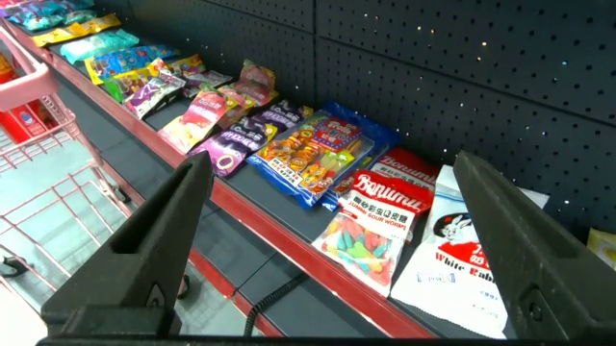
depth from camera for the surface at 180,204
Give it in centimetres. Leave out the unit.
9.5
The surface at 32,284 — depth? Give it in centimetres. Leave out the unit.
94.4
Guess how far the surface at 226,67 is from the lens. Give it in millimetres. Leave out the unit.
904
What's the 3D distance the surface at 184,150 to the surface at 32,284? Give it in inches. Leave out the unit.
29.5
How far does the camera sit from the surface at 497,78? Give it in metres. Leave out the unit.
0.468
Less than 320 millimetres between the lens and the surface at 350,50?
nope
